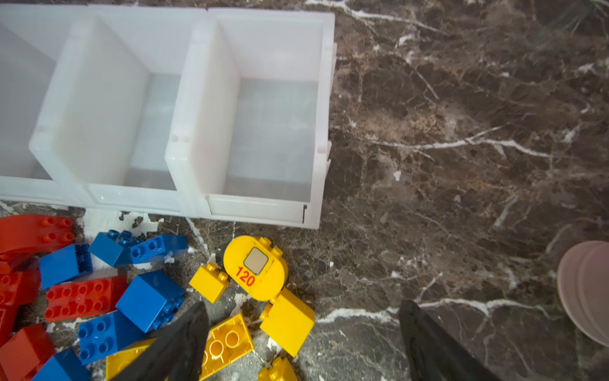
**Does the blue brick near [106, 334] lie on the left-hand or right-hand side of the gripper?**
left

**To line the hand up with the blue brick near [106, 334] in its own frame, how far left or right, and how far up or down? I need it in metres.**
0.172m to the left, 0.100m down

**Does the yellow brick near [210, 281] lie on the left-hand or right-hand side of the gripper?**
left

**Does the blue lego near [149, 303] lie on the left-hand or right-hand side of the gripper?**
left

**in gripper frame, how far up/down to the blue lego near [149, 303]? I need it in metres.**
0.088m down

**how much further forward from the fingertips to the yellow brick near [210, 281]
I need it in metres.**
0.093m

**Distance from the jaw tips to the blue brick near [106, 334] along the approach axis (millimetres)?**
51mm

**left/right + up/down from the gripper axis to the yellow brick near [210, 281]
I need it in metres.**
0.094m to the left, 0.086m down

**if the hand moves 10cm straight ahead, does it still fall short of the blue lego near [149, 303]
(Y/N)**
N

